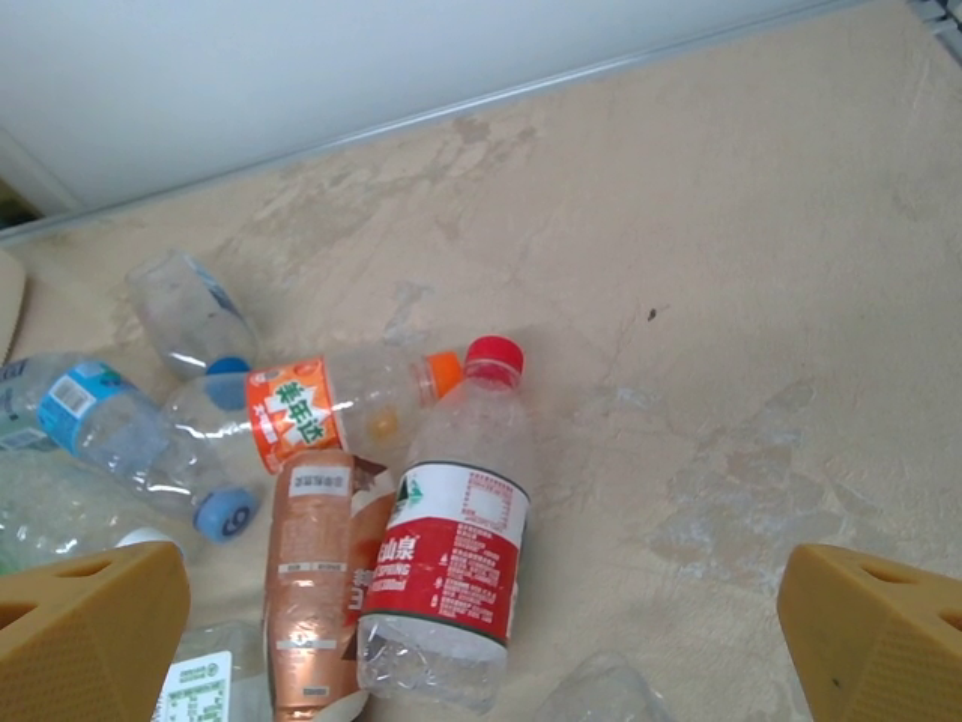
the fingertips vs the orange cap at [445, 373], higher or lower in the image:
lower
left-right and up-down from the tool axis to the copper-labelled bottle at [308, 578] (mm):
left: 75, down: 128
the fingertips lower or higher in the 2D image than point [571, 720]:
higher
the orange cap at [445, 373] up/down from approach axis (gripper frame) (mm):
down: 83
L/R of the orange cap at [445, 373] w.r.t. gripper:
left
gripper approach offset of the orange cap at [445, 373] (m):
0.220
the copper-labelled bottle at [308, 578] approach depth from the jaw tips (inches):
4.6
